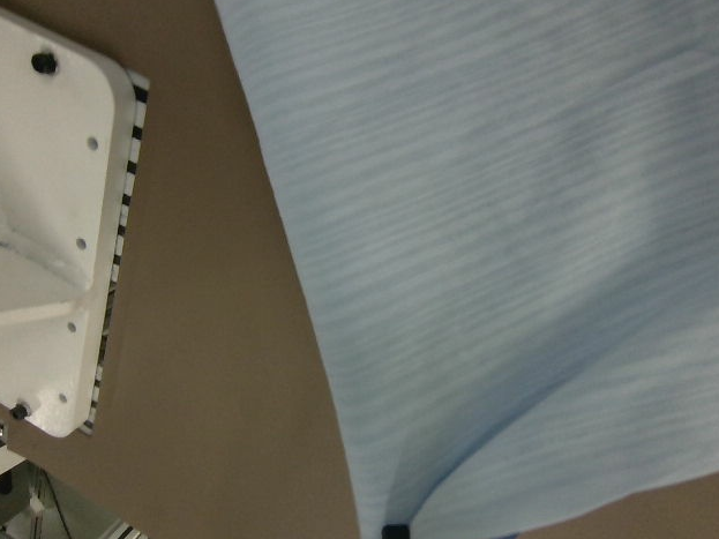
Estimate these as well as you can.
How far from the camera would you say the surface at [669, 322] is? Give it in inches. A rough figure will do. Say it as you would aloud.
Answer:
Eight inches
Depth to the surface at [660, 496], please. Give it in inches. A rough figure will do. Say it as you would aloud.
Answer:
Nine inches
What distance separates the surface at [660, 496] from the surface at [448, 448]? Give it in inches. A rough figure will do. Say it as you would aloud.
Answer:
Four inches
Compute the depth of the surface at [555, 290] in camera coordinates. Give it in inches. A rough figure will do. Say it as you would aloud.
Answer:
Eight inches
Where along the depth axis is the surface at [283, 424], counting from the camera? Give it in inches. A rough figure will do. Say it as you would aloud.
Answer:
Twelve inches
If I'm looking through this camera, how far away is the surface at [569, 49]? Give it in inches. A rough figure will do. Say it as you would aloud.
Answer:
Eight inches
